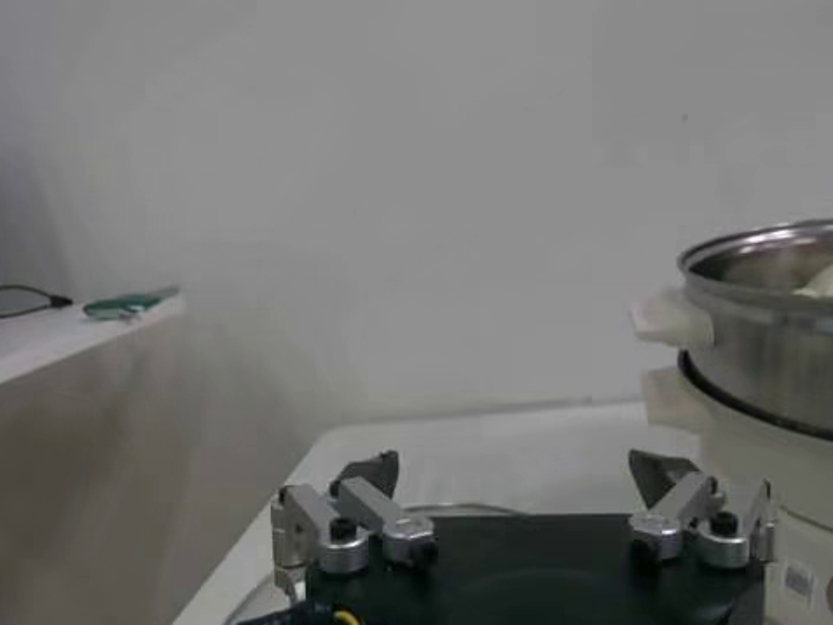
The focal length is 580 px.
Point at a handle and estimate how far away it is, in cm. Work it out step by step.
Position in the image: (673, 322)
Edge pixels: (631, 318), (711, 318)
Size in pixels = 711 - 631 = 80 px
Physical size ≈ 4.8 cm
Depth = focal length * physical size / size in pixels = 580 * 4.8 / 80 = 34.8 cm
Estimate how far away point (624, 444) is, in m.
0.611
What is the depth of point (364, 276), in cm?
70.7
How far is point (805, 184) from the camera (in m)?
0.625
